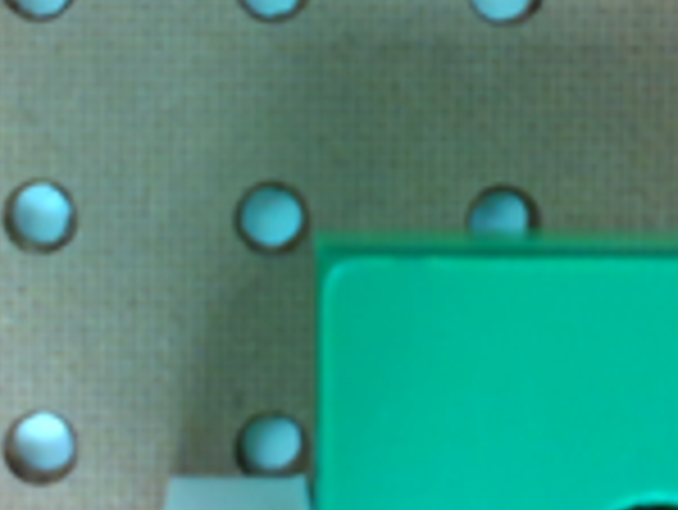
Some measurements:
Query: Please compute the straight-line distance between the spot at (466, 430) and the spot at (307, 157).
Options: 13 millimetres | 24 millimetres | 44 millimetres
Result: 44 millimetres
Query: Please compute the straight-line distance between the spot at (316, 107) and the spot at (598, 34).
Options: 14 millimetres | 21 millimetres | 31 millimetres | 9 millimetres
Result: 31 millimetres
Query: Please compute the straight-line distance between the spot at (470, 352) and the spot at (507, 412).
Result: 6 millimetres
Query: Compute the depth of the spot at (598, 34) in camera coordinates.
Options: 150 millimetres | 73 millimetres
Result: 150 millimetres
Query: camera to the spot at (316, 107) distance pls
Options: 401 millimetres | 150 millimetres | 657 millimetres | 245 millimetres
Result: 150 millimetres
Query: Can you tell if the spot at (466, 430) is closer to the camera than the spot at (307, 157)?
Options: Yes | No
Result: Yes
